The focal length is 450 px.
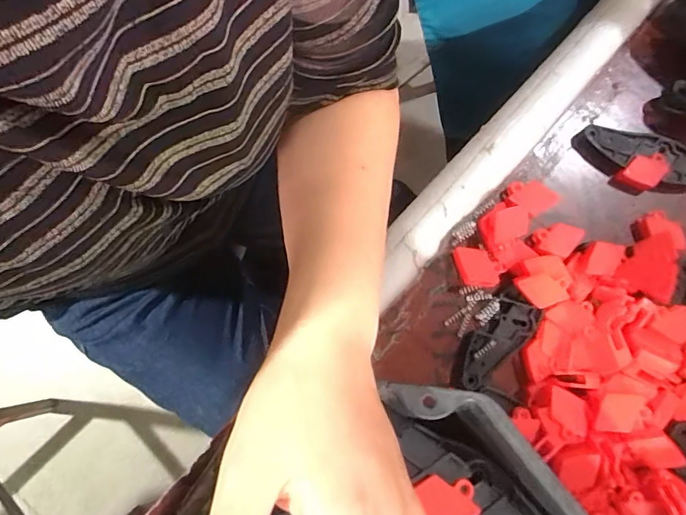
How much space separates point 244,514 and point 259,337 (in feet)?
1.151

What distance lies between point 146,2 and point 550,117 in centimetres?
35.4

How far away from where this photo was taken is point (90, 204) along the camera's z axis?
223 mm

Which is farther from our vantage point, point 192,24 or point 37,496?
point 37,496

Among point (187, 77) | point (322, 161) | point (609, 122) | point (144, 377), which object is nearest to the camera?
point (187, 77)

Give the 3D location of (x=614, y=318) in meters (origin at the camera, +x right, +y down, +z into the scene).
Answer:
(0.223, 0.050, 0.367)

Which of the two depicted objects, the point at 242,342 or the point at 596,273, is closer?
the point at 596,273

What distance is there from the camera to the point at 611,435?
355 mm

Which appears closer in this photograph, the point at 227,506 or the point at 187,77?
the point at 227,506

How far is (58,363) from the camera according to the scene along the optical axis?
3.288 ft

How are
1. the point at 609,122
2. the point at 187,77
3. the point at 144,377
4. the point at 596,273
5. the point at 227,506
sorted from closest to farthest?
1. the point at 227,506
2. the point at 187,77
3. the point at 596,273
4. the point at 609,122
5. the point at 144,377

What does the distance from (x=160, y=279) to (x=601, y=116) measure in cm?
47.0

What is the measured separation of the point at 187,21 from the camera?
0.187 metres

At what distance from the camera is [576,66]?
411 millimetres

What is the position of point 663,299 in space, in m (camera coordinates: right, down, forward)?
(0.263, 0.035, 0.367)

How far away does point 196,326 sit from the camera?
0.480 meters

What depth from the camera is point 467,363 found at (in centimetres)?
37.6

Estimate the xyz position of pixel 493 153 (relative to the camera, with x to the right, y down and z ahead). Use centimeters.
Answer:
(13.5, -9.3, 40.1)

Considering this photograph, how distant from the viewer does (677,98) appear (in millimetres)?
408

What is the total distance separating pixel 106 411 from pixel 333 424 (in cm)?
106.4

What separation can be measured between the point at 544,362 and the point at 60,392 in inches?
40.37

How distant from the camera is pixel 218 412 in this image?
1.570ft

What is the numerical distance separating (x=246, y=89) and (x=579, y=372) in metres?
0.327
